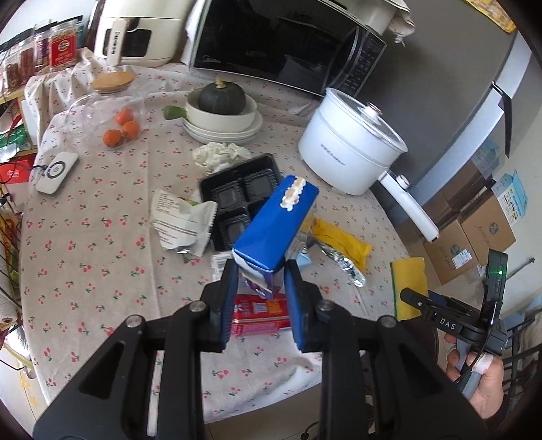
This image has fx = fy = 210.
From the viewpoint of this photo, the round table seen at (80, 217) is 21.4 centimeters away.
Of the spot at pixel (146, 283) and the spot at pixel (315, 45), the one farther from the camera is the spot at pixel (315, 45).
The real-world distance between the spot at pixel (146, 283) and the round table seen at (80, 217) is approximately 14.7 centimeters.
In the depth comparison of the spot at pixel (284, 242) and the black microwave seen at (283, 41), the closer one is the spot at pixel (284, 242).
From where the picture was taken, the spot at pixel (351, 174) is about 42.3 centimeters away.
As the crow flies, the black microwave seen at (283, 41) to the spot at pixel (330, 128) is 22.6 centimeters.
